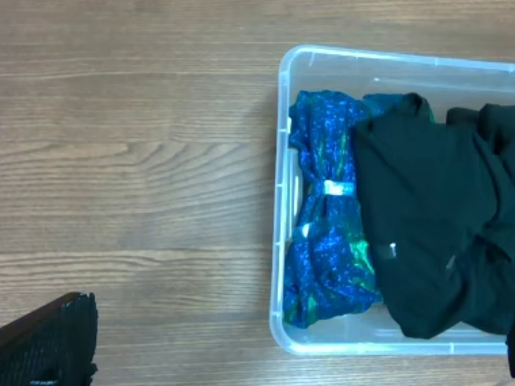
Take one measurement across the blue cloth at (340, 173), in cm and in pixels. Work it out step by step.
True size: about 20.9 cm
Endpoints: (332, 315), (346, 94)
Apparent size = sqrt((346 - 332)^2 + (315 - 94)^2) = 221 px
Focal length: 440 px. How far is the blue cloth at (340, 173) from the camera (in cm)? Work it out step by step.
Depth = focal length * true size / apparent size = 440 * 20.9 / 221 = 41.6 cm
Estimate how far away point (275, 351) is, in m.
0.478
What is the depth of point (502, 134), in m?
0.433
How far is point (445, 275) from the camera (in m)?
0.380
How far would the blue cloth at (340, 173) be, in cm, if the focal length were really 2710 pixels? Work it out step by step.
Depth = focal length * true size / apparent size = 2710 * 20.9 / 221 = 256.3 cm
